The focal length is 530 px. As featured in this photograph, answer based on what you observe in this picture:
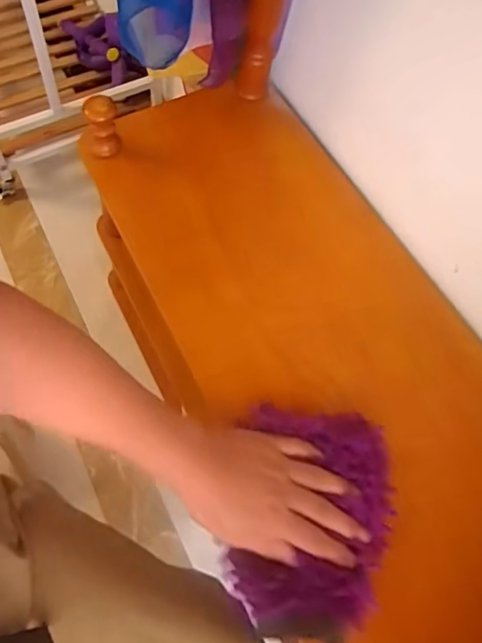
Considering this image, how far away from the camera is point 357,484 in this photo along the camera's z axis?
533 mm

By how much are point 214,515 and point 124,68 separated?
3.298ft

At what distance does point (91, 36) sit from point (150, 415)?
3.375 feet

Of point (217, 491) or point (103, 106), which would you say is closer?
point (217, 491)

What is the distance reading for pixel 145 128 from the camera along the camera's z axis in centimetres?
66.2

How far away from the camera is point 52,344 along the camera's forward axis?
16.28 inches

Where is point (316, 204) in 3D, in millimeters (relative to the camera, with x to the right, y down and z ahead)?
(92, -147, 659)

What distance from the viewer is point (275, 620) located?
0.49 m

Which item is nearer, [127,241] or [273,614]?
[273,614]

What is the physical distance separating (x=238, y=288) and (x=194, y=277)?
0.05 meters

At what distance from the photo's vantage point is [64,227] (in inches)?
46.15

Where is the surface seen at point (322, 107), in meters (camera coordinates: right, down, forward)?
(0.110, -0.289, 0.693)

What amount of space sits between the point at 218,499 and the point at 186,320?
19.3cm

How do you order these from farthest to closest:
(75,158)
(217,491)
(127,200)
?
1. (75,158)
2. (127,200)
3. (217,491)

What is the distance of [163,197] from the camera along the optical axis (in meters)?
0.64

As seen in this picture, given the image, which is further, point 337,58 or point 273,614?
point 337,58

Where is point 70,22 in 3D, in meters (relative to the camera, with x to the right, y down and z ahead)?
(-0.405, -0.711, 1.136)

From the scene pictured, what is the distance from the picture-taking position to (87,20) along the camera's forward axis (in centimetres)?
118.3

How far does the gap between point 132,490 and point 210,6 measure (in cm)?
80.2

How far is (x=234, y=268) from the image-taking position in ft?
2.06

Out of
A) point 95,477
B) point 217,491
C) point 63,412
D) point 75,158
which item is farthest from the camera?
point 75,158

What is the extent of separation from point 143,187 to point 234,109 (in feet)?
0.57

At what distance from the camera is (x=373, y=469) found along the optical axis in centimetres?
53.6
